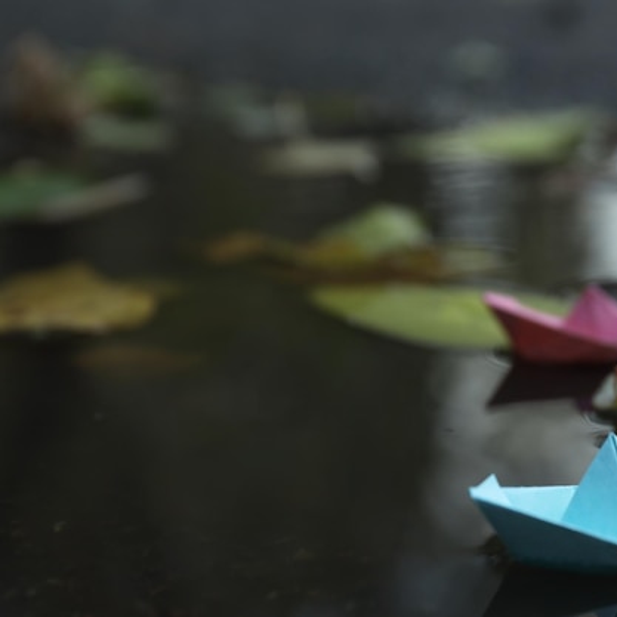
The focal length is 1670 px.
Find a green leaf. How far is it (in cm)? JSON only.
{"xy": [425, 314], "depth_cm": 81.5}
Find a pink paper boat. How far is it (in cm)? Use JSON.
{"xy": [592, 326], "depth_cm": 73.2}
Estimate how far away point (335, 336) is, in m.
0.80
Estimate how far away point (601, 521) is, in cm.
58.6
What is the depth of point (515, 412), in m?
0.71
